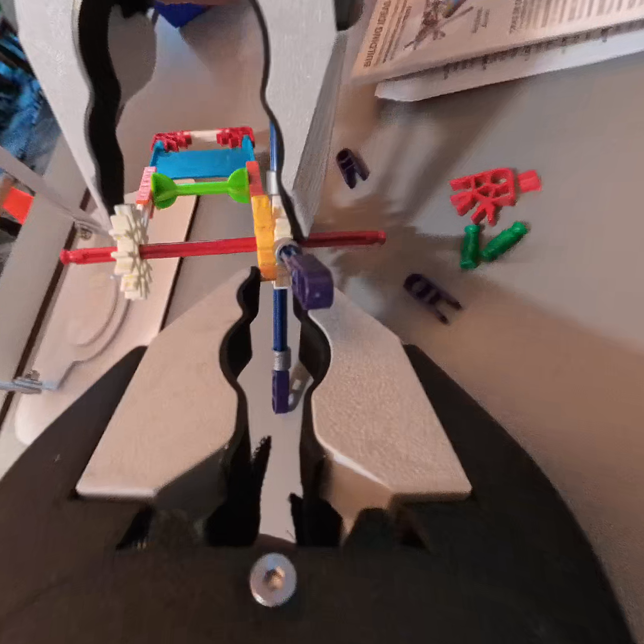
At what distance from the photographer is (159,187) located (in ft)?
0.591

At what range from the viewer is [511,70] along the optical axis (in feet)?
0.594

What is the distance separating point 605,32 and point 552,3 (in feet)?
0.084

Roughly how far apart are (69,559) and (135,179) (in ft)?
1.204

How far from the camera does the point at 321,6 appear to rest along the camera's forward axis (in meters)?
0.095

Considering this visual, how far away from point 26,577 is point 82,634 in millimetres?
14

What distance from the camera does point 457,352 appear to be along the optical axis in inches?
6.19

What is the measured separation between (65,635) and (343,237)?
14.1cm

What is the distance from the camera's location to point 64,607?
44 millimetres

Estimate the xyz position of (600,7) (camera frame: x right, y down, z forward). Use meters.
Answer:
(0.100, -0.117, 0.152)

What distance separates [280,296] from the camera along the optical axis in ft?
0.498

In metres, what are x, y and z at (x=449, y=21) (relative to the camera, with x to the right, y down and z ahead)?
(0.056, -0.138, 0.181)

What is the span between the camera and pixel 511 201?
161 millimetres

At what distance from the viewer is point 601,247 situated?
0.478 feet

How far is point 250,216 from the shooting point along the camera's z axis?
0.243 metres

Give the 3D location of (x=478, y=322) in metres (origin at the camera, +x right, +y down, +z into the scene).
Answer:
(0.058, -0.001, 0.157)
